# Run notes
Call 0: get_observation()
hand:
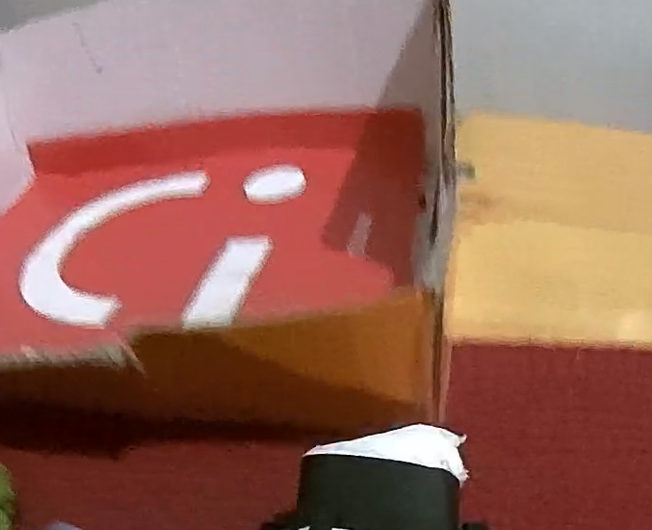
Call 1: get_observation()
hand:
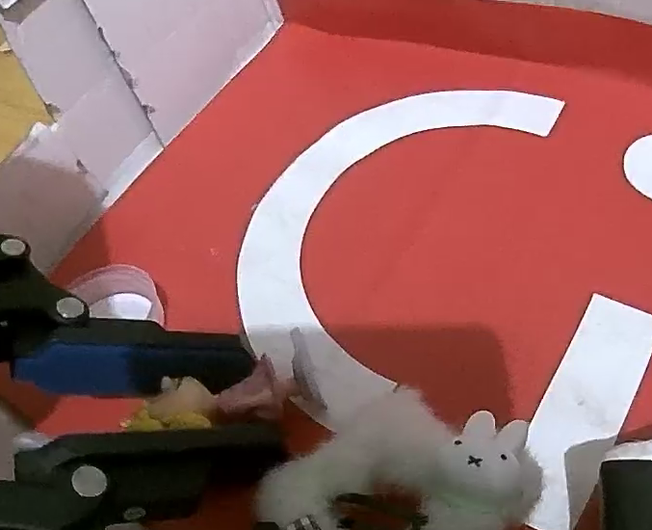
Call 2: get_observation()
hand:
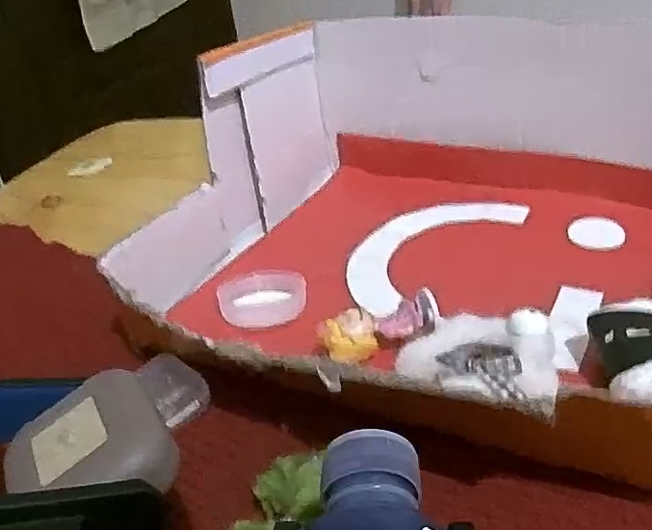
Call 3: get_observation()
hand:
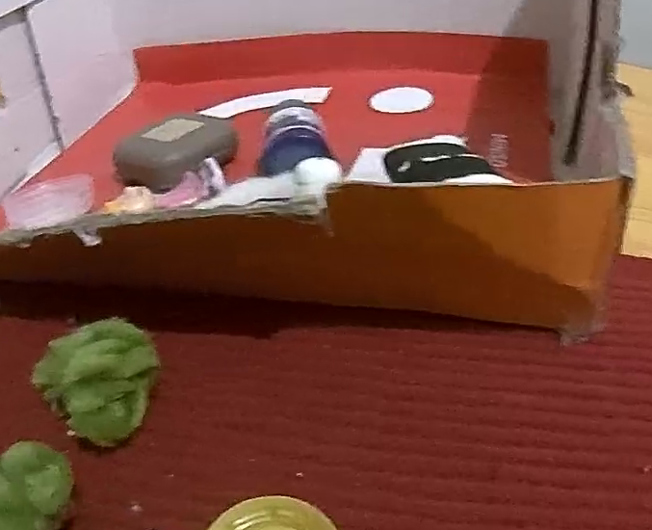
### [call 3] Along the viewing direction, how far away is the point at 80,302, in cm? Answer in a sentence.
The range from the camera to the point at 80,302 is 20.5 cm.

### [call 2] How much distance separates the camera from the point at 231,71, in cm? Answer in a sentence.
Looking through the camera, the point at 231,71 is about 31.3 cm away.

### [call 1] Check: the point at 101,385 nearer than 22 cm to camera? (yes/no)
Yes

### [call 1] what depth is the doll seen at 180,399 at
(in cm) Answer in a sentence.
The estimated depth of the doll seen at 180,399 from the camera is 13.6 cm.

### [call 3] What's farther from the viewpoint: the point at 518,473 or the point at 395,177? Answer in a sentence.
Of the point at 518,473 and the point at 395,177, the more remote from the camera is the point at 395,177.

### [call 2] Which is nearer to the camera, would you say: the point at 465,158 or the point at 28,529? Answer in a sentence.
Measured from the camera, the closer of the point at 465,158 and the point at 28,529 is the point at 28,529.

